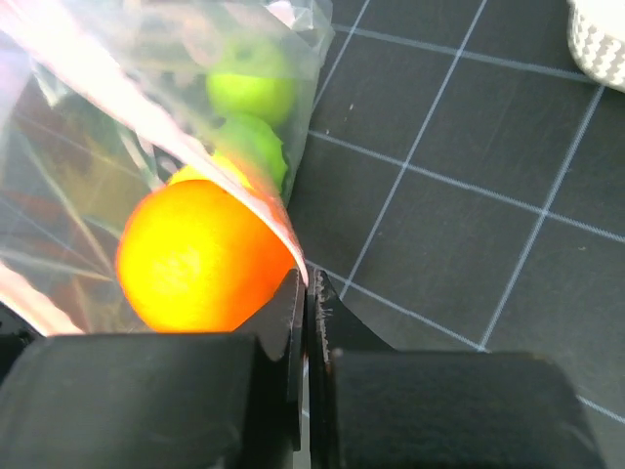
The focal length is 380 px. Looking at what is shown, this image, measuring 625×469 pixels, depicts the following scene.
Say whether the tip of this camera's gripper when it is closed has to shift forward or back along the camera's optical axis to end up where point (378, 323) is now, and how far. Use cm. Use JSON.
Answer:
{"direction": "forward", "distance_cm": 14.9}

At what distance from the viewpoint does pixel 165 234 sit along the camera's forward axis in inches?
5.98

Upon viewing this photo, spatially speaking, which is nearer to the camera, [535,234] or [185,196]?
[185,196]

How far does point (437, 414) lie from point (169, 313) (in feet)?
0.45

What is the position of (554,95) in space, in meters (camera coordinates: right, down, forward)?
(0.183, -0.106, 0.289)

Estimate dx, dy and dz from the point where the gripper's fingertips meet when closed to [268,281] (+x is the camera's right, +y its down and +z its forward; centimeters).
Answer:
(-1.7, 0.2, 1.2)

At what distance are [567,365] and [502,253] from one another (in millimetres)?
84

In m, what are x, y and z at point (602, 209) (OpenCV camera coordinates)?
(0.200, -0.017, 0.263)

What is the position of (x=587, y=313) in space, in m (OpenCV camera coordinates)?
(0.183, 0.053, 0.253)

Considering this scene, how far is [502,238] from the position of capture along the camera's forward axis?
280mm

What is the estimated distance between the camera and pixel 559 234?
0.881 feet

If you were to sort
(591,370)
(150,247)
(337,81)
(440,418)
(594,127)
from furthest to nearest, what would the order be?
(337,81), (594,127), (591,370), (150,247), (440,418)

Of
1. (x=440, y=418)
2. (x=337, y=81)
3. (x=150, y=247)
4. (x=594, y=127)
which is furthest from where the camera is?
(x=337, y=81)

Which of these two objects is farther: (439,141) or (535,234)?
(439,141)

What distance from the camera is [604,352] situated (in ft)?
0.81

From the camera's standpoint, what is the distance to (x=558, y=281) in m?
0.26

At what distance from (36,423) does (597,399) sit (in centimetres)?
30.8

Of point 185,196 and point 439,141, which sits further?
point 439,141

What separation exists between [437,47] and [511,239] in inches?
6.99

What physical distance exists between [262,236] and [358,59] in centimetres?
26.0

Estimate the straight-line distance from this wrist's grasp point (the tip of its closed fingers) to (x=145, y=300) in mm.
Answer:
65

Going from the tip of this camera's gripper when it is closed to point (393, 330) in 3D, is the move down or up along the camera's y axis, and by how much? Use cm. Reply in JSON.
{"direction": "down", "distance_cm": 5.6}

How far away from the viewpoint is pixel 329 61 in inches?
14.32

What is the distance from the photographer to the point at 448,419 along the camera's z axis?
3.0cm

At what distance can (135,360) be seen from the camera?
0.109ft

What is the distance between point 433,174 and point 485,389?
11.59 inches

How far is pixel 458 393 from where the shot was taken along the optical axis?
0.03 meters
